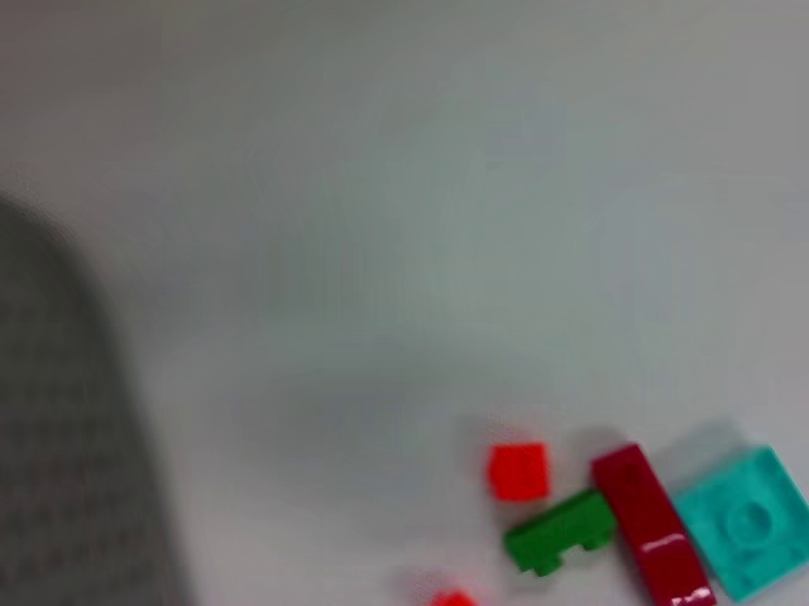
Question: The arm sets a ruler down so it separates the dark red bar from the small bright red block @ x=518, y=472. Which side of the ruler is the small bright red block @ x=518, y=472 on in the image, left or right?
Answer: left

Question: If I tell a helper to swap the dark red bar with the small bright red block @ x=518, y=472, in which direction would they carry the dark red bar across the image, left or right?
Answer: left

